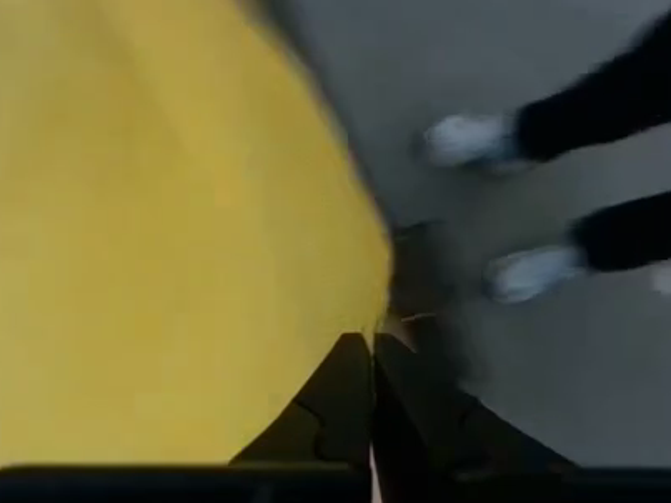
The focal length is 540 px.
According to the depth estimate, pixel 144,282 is 26.8 cm from the camera.
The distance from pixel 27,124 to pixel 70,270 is 7.8 cm.
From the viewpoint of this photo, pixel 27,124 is 26.9 cm away.
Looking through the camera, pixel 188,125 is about 29.0 cm away.
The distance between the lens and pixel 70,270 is 26.0 cm.
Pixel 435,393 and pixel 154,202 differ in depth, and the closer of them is pixel 435,393.
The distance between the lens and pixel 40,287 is 25.5 cm.
